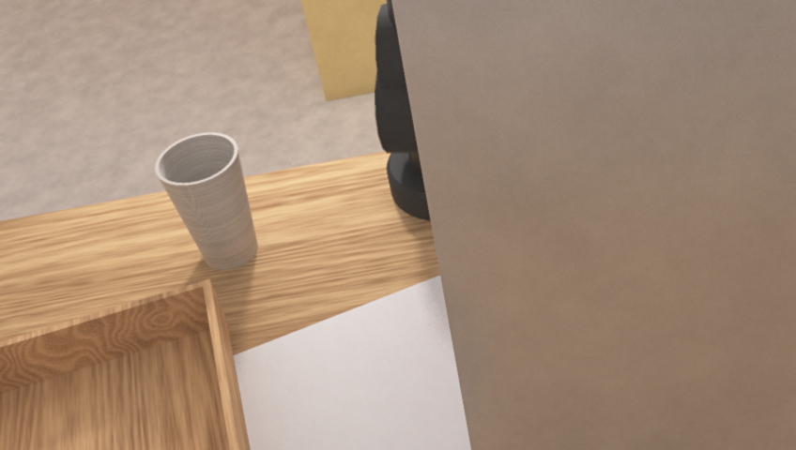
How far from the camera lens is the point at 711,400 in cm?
54.6

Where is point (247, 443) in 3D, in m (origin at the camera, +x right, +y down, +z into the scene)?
(-0.114, 0.166, 0.714)

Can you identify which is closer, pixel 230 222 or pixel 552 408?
pixel 552 408

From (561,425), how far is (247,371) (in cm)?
31.3

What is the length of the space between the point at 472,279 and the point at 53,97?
2.835m

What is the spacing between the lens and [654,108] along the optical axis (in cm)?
41.0

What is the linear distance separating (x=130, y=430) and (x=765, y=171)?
1.755 ft

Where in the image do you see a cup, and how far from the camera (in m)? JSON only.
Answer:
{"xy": [211, 198], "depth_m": 0.815}

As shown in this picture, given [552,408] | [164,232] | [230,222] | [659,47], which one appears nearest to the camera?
[659,47]

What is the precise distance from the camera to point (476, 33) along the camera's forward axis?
1.265 ft

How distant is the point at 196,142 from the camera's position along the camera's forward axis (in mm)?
856

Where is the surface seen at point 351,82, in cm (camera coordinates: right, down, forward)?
(-13.5, -41.5, 272.7)

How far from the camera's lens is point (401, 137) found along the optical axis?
0.839 metres

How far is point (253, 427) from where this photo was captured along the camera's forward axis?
0.737 m

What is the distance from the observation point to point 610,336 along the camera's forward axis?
509mm

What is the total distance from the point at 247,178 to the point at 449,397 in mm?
371

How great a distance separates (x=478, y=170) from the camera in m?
0.433

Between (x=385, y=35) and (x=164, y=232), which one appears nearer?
(x=385, y=35)
